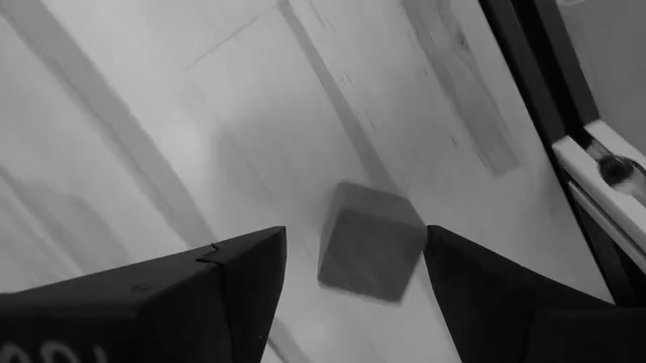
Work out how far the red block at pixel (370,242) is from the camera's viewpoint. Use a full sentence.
By my estimate, the red block at pixel (370,242) is 9.8 centimeters from the camera.

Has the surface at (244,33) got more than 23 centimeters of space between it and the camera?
no

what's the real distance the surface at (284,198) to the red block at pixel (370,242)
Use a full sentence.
The surface at (284,198) and the red block at pixel (370,242) are 3.7 centimeters apart.

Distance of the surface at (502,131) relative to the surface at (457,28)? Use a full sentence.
The surface at (502,131) lies at a distance from the surface at (457,28) of about 3.7 centimeters.

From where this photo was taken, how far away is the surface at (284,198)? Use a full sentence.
The distance between the lens and the surface at (284,198) is 11.9 centimeters.

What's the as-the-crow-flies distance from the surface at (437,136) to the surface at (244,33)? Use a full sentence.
The distance from the surface at (437,136) to the surface at (244,33) is 7.2 centimeters.

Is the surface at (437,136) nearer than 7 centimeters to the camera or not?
no

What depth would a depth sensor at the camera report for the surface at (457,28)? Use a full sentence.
The distance between the lens and the surface at (457,28) is 10.2 centimeters.

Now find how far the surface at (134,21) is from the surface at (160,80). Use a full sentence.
The estimated distance from the surface at (134,21) to the surface at (160,80) is 1.9 centimeters.

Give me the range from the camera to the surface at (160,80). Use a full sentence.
Seen from the camera, the surface at (160,80) lies at a depth of 10.7 centimeters.

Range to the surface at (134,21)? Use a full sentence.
From the lens, the surface at (134,21) is about 10.2 centimeters away.

